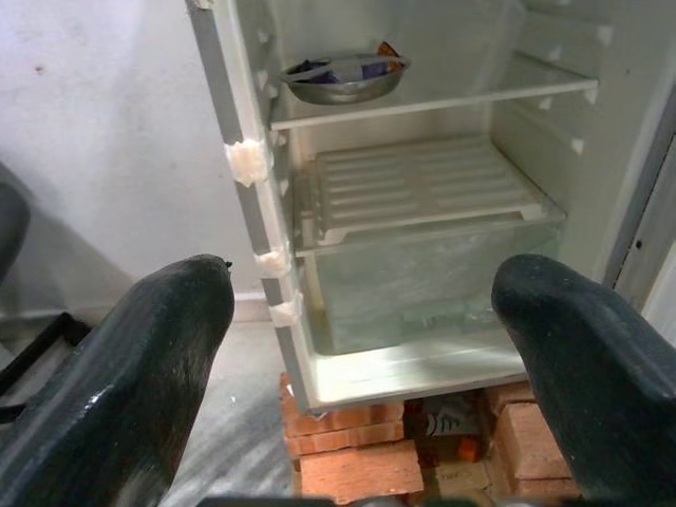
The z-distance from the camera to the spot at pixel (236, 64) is 36 centimetres.
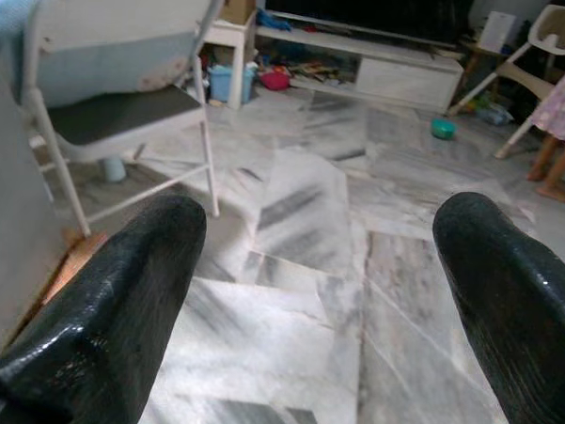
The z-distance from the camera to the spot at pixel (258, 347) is 93 centimetres.
